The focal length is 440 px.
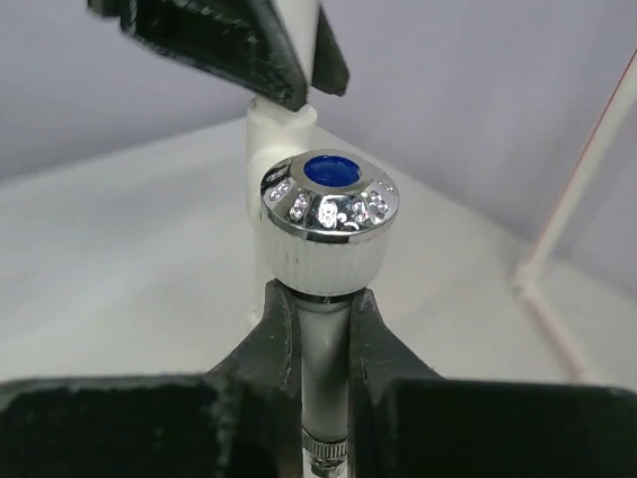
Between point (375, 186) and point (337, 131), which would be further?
point (337, 131)

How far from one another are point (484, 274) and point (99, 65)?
68.2cm

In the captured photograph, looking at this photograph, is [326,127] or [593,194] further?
[326,127]

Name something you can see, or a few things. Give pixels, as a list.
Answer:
- water faucet (326, 217)

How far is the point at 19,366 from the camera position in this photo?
443 millimetres

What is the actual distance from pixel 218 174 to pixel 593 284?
2.042ft

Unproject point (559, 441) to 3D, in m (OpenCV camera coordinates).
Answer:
(0.018, 0.015, 0.031)

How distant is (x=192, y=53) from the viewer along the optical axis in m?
0.195

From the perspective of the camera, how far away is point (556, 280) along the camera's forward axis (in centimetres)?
64.5

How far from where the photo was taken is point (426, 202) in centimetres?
77.0

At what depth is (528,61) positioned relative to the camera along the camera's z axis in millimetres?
628

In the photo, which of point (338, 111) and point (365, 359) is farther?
point (338, 111)

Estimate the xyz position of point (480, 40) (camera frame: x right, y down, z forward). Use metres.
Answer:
(0.247, -0.303, 0.665)

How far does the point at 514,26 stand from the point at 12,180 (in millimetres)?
779

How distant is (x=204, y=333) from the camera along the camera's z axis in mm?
500

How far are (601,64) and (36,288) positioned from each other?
0.760m

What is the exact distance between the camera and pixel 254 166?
216 mm

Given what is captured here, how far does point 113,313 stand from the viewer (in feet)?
1.660
